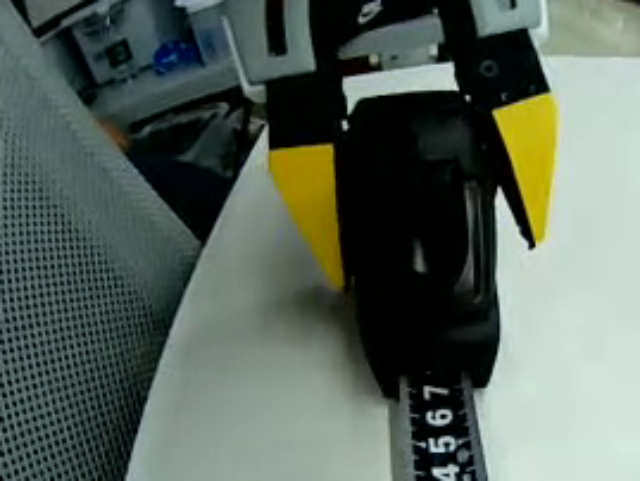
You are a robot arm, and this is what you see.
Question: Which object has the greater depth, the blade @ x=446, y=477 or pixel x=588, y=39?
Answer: pixel x=588, y=39

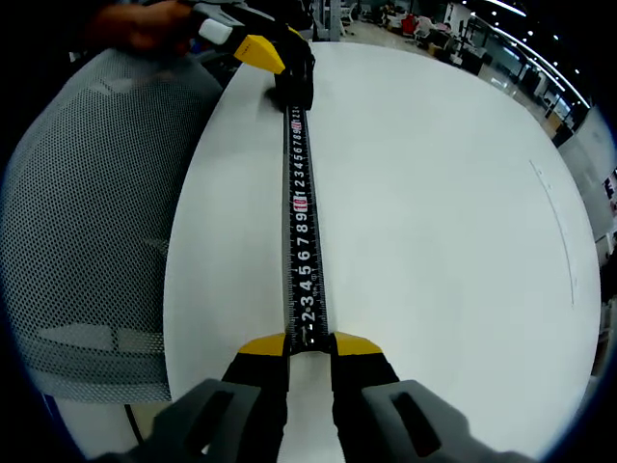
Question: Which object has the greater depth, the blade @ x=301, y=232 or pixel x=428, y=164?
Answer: pixel x=428, y=164

